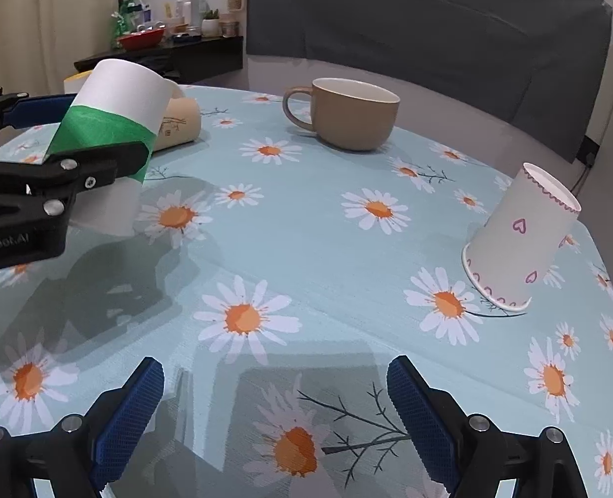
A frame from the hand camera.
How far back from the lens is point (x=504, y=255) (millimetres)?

about 179 millimetres

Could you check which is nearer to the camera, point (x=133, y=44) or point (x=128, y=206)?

point (x=128, y=206)

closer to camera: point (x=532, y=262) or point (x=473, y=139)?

point (x=532, y=262)

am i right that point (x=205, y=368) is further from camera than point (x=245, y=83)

no

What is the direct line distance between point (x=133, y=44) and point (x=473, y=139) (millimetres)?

about 1149 millimetres

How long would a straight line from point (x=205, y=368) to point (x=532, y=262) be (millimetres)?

about 212 millimetres

